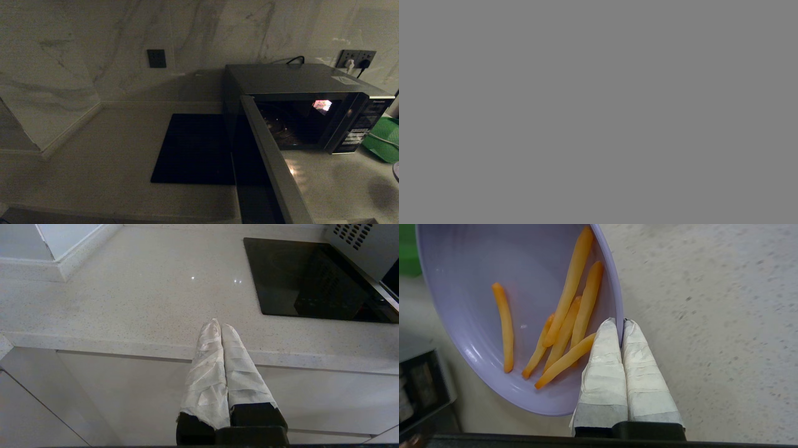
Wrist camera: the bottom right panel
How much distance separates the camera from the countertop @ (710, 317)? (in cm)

17.8

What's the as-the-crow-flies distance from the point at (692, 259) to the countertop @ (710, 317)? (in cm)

5.4

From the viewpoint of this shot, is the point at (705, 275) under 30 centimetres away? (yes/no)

Yes

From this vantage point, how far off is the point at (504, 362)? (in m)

0.221

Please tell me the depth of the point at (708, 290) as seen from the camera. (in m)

0.171

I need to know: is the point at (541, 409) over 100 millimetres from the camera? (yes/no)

Yes

